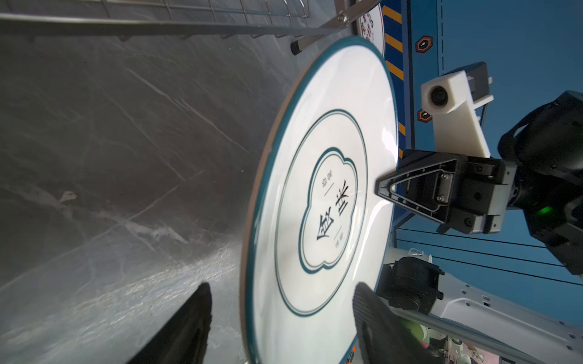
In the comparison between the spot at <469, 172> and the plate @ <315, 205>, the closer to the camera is the plate @ <315, 205>.
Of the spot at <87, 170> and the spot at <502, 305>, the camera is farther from the spot at <502, 305>.
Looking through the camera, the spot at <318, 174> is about 12.3 cm away.
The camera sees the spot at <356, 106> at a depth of 13.6 cm.
